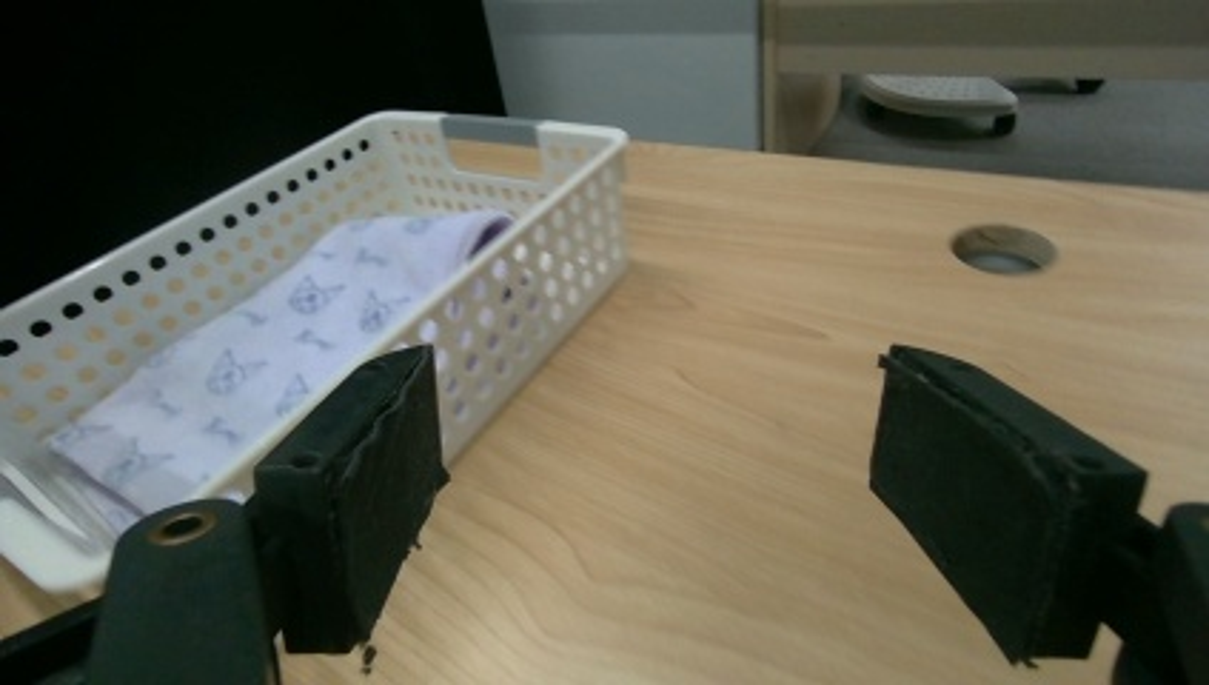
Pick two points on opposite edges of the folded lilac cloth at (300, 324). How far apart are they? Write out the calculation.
Real size ≈ 19.8 cm
Edge pixels: (101, 484), (437, 215)
Apparent size = √((437 - 101)² + (484 - 215)²) = 430 px
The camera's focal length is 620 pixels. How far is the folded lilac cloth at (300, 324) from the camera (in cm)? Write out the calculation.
Depth = focal length × real size / apparent size = 620 × 19.8 / 430 = 28.5 cm
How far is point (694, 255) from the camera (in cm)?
37.5
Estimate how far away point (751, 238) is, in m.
0.379
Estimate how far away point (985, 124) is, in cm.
163.1
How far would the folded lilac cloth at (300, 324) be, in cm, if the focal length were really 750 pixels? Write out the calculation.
Depth = focal length × real size / apparent size = 750 × 19.8 / 430 = 34.5 cm
